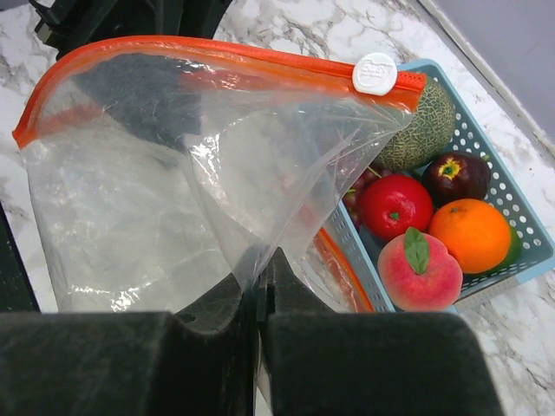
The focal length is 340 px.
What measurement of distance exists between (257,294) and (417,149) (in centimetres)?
35.0

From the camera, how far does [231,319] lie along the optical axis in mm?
72

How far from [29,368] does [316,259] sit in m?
0.413

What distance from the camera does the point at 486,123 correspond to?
1.721ft

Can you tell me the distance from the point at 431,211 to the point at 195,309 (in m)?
0.347

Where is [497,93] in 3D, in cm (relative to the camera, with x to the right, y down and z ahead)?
(35.6, -19.0, 55.0)

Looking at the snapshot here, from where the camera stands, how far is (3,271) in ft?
1.323

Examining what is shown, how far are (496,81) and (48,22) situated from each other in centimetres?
62.0

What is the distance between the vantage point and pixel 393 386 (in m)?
0.031

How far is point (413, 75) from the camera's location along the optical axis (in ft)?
0.416

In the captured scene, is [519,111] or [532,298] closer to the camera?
[532,298]

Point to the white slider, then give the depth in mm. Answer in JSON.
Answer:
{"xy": [375, 73], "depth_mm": 127}

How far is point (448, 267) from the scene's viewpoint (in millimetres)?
320

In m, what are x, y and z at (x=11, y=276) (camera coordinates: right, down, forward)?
(-0.319, 0.080, 0.402)

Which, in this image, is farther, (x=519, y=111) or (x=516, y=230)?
(x=519, y=111)

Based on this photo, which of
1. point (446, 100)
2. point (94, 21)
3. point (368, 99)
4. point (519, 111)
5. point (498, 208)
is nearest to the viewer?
point (368, 99)

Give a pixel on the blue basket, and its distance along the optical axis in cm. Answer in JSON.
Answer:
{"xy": [520, 217], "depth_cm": 39.9}

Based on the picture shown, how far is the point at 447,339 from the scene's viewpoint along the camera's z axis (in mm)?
33

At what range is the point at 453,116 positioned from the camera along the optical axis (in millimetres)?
393
